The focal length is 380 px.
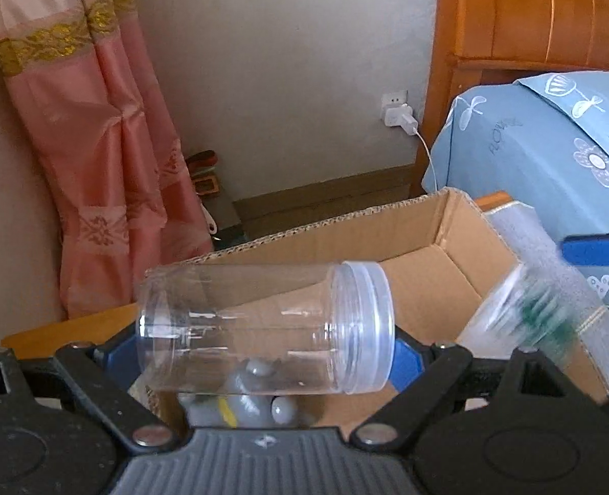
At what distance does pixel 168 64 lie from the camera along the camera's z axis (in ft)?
2.413

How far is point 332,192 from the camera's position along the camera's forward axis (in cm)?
116.6

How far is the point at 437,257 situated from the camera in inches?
12.62

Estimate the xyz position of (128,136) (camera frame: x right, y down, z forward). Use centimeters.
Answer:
(-26.4, -16.7, 51.5)

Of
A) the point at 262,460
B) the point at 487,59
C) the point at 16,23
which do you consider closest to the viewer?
the point at 262,460

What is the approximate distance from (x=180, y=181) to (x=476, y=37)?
744 millimetres

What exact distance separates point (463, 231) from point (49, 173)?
2.024 ft

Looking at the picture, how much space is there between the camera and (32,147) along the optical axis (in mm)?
514

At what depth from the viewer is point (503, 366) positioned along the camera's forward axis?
0.085m

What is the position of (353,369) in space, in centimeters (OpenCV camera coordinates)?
(1.6, 3.8, 11.5)

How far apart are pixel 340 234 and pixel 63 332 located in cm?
24.5

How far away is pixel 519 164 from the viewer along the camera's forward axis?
68.2 cm

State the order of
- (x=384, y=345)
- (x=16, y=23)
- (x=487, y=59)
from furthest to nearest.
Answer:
1. (x=487, y=59)
2. (x=16, y=23)
3. (x=384, y=345)

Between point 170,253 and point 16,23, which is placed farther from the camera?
point 170,253

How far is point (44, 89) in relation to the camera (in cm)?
39.4

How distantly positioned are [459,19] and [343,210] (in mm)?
650

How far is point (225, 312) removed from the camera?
0.368ft

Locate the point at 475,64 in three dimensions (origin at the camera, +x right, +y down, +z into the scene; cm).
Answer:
(41.8, -42.4, 76.6)

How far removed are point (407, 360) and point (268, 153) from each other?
947 mm

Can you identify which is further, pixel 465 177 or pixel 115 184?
pixel 465 177

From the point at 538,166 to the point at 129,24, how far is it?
77.5cm

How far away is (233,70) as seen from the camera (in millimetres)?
807
